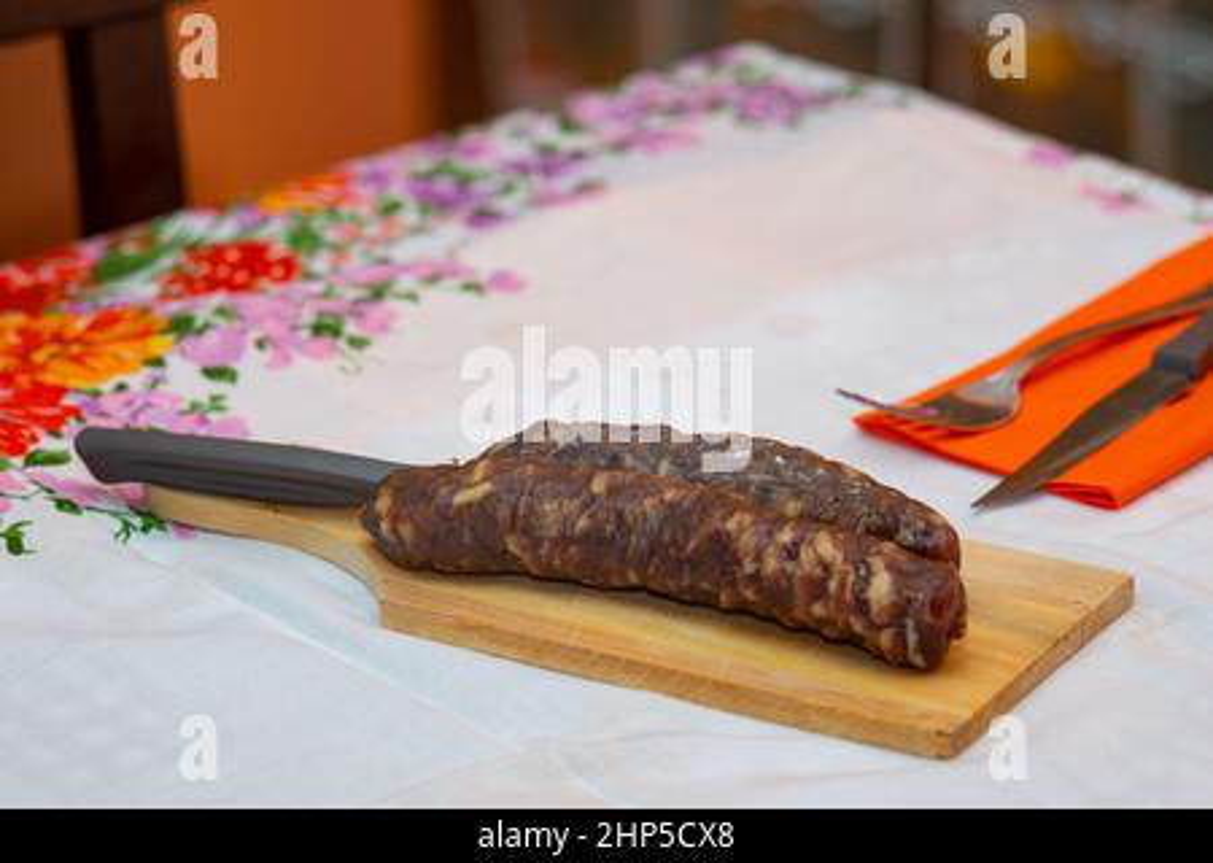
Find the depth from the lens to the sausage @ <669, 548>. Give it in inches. 39.5 in
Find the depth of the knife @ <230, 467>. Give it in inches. 43.2 in
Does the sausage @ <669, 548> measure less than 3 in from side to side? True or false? True
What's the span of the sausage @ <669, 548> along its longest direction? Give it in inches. 7.0 in
